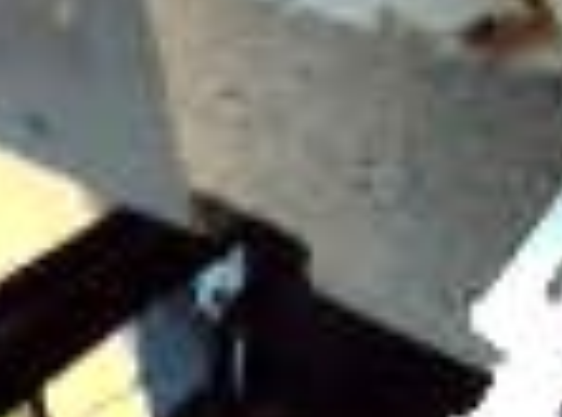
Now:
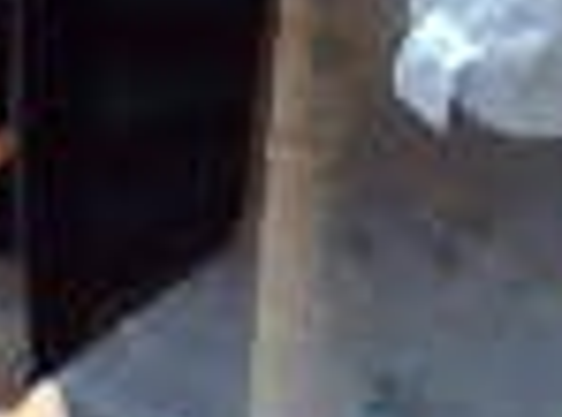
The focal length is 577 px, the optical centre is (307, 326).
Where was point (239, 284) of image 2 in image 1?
out of view
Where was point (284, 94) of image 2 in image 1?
out of view
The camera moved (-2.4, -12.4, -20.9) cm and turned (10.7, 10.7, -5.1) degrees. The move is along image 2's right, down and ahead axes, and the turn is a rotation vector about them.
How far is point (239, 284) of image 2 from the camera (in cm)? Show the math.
Same point in image 1: out of view, so can't triangulate
Depth ~ 30.2 cm
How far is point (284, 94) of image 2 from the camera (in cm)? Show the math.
Same point in image 1: out of view, so can't triangulate
Depth ~ 25.0 cm
